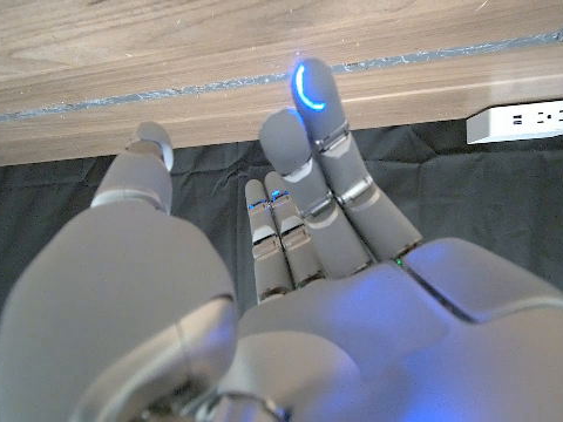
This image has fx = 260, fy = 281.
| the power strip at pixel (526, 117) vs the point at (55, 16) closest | the point at (55, 16) |
